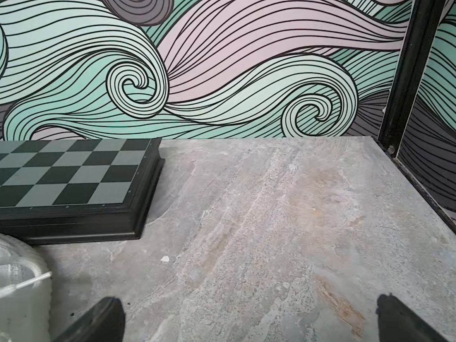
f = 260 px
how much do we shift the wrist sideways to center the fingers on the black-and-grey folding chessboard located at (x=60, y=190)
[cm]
left: 20.7 centimeters

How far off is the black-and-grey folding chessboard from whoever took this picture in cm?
approximately 29.1 centimeters

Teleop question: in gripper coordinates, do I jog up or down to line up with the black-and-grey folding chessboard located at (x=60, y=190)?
down

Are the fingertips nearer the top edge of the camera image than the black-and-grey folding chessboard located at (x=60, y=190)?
no

